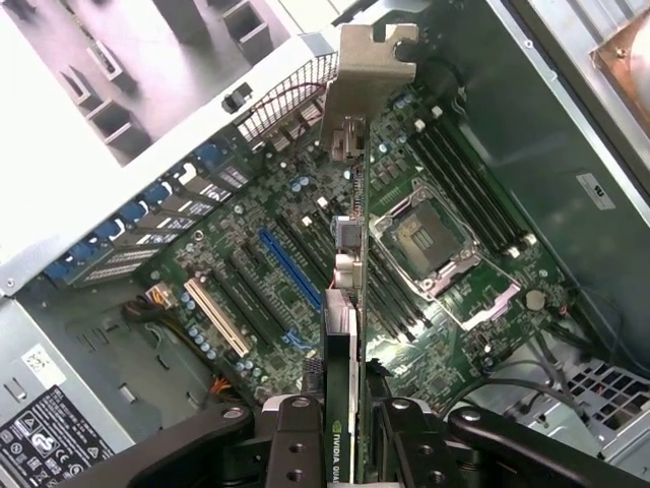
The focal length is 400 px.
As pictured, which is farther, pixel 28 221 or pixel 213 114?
pixel 28 221

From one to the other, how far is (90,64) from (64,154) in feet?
0.29

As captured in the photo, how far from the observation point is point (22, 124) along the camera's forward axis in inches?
15.14

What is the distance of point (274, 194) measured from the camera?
37.8 cm

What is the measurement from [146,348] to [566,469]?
30.7cm

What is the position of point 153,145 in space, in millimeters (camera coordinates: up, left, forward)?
(58, 96, 225)

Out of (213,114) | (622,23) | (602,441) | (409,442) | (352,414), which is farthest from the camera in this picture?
(622,23)

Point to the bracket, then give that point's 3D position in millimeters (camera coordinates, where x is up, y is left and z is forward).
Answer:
(366, 80), at (48, -12, 113)

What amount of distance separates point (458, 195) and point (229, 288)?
0.23 m

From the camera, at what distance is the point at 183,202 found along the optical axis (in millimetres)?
291

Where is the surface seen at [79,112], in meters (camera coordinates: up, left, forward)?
(0.133, 0.238, 0.386)

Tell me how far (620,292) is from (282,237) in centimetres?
29.2

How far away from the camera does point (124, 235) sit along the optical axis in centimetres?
26.8

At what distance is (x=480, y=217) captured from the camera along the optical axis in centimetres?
38.0

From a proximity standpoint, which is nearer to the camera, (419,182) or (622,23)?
(419,182)

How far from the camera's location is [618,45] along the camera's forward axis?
0.41 meters

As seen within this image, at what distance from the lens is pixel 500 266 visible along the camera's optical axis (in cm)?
38.4

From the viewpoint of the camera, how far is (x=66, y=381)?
0.765ft
